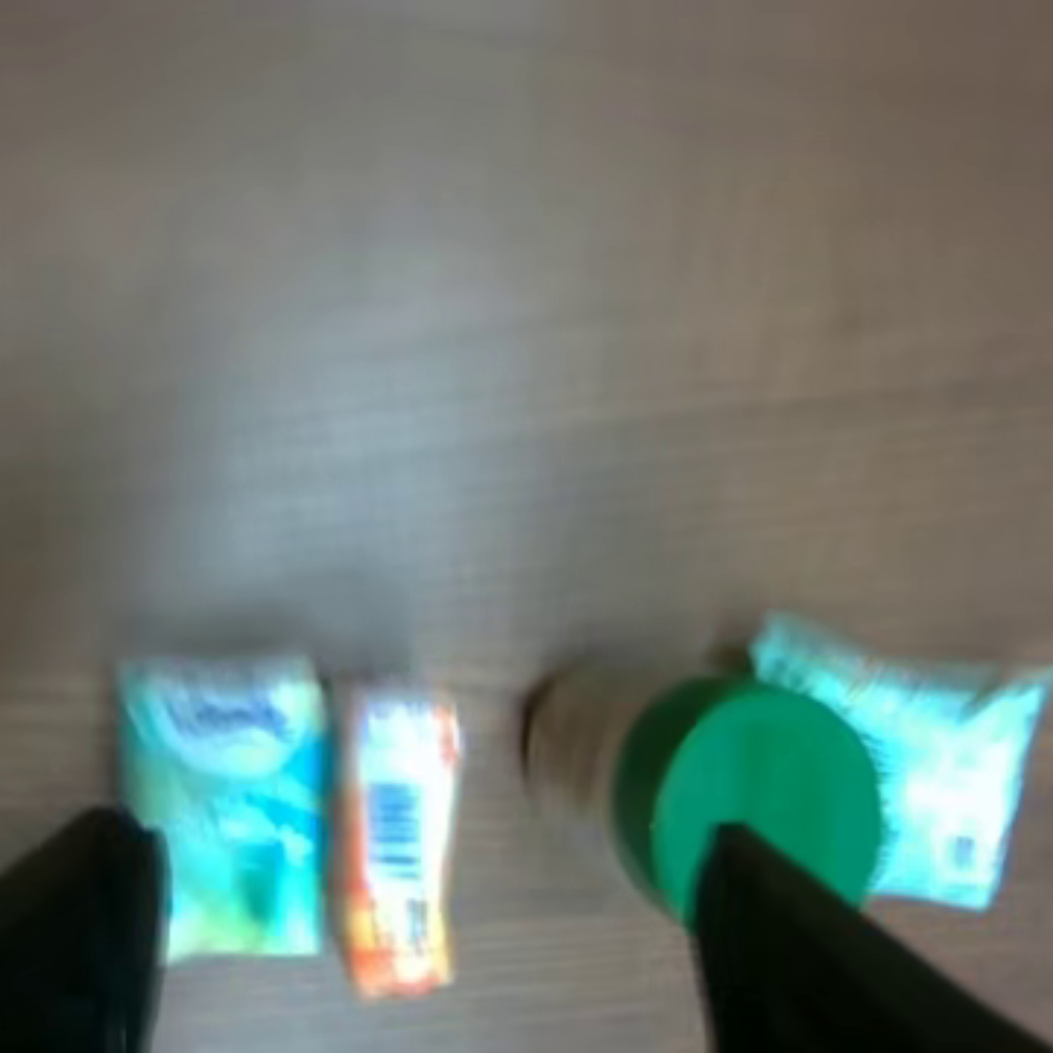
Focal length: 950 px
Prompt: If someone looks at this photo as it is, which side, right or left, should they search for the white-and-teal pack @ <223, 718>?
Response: left

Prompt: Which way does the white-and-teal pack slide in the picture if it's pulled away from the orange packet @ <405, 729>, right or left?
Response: left

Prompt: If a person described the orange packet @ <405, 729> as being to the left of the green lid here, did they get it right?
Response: yes

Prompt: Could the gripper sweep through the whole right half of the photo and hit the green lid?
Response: yes

